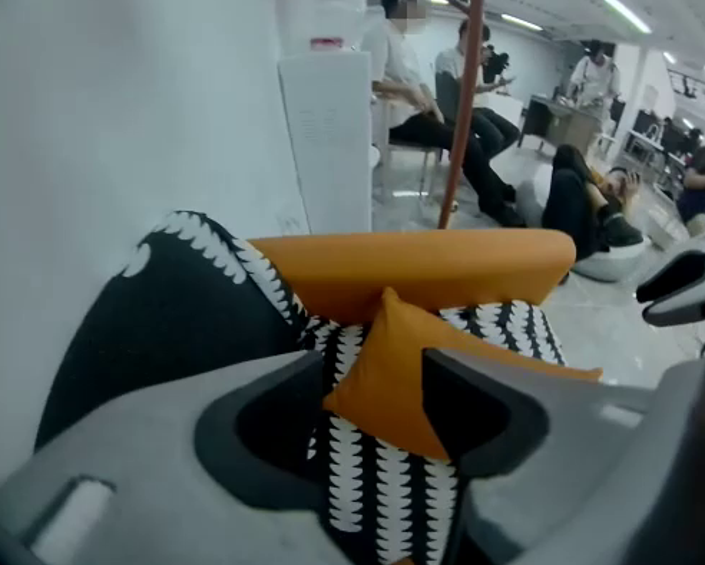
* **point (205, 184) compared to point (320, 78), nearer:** point (205, 184)
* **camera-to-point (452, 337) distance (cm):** 25.1
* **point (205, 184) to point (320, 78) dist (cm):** 49.8
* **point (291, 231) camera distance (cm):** 73.5
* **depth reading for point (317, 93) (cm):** 51.1
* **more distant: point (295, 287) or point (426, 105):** point (426, 105)
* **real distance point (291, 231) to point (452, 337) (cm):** 63.8
